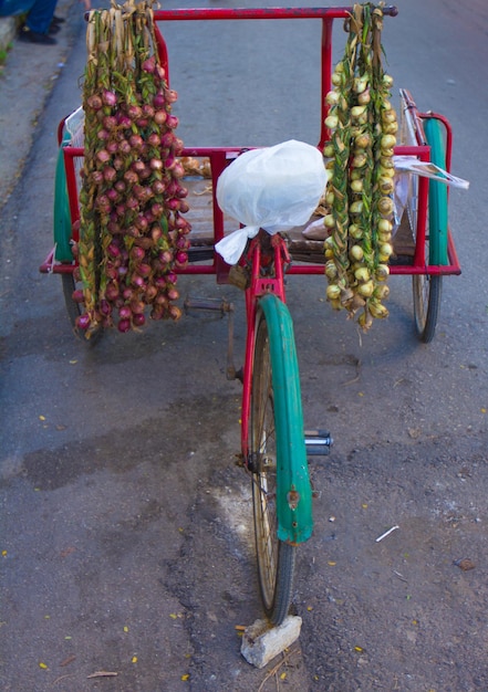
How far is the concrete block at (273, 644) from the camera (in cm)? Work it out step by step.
Endpoints: (244, 659), (299, 616)
Real span: about 22.7 cm
Span in pixels = sqrt((299 - 244)^2 + (659 - 616)^2) = 70 px
Focal length: about 830 px
Depth = focal length * real span / span in pixels = 830 * 22.7 / 70 = 269.2 cm
